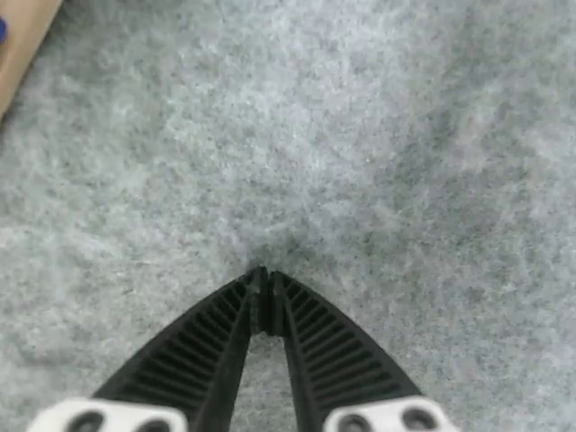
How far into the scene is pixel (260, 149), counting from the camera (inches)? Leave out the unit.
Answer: 4.6
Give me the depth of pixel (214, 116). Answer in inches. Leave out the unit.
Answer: 4.5
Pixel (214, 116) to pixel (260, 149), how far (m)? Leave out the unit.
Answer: 0.016
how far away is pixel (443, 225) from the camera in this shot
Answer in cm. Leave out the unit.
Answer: 12.5
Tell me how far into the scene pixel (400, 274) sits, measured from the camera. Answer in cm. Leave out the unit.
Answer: 12.5
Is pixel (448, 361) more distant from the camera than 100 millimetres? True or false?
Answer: true
